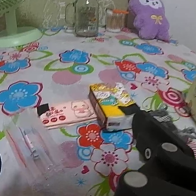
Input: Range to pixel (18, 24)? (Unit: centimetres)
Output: 58.8 centimetres
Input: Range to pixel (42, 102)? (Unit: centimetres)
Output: 26.0 centimetres
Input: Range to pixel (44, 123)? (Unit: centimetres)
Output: 21.7 centimetres
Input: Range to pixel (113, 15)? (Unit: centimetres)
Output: 56.3 centimetres
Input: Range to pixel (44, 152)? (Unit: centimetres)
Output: 16.1 centimetres
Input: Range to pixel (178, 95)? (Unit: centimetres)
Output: 30.3 centimetres
